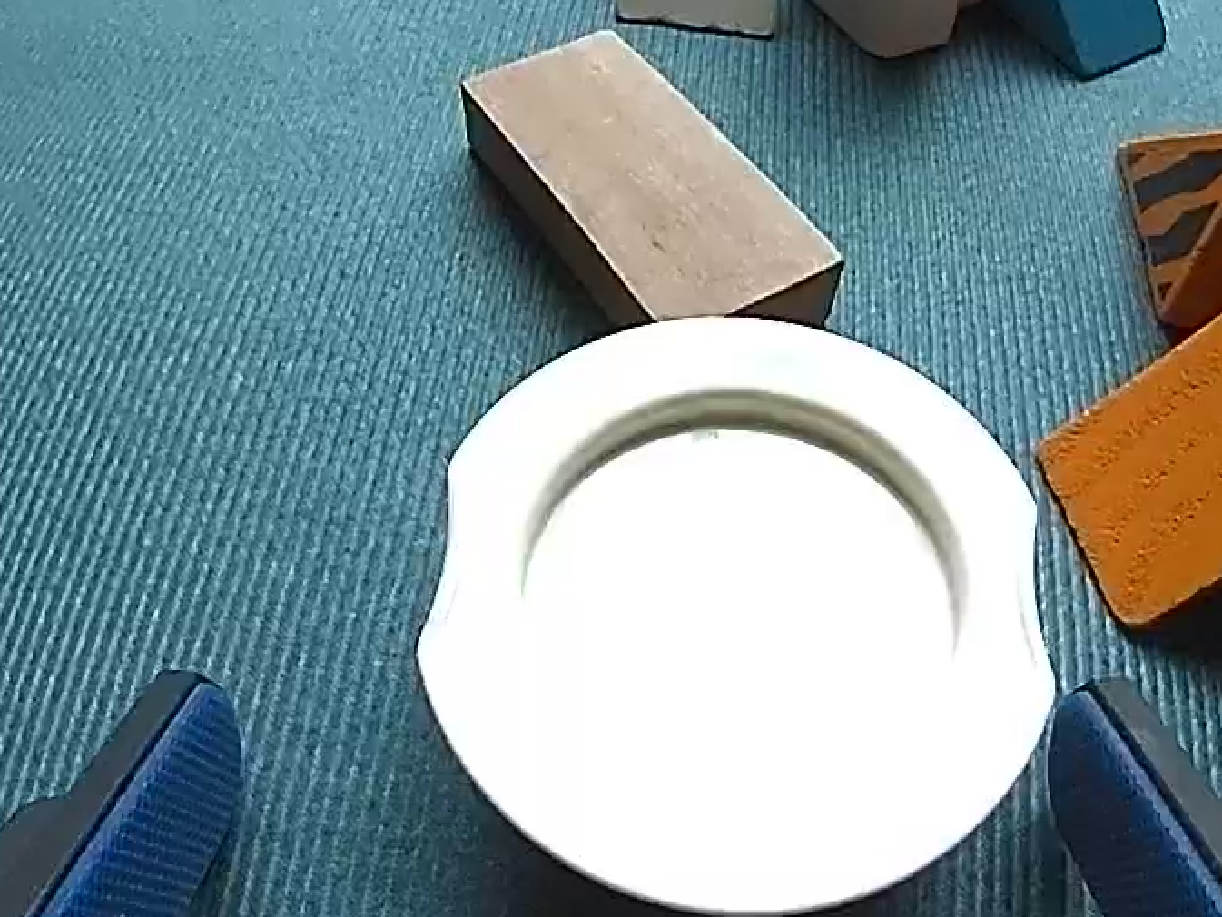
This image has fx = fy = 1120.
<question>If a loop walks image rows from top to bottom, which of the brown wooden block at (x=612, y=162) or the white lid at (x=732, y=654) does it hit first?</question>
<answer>The brown wooden block.</answer>
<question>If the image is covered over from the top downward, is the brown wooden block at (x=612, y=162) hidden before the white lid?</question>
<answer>Yes.</answer>
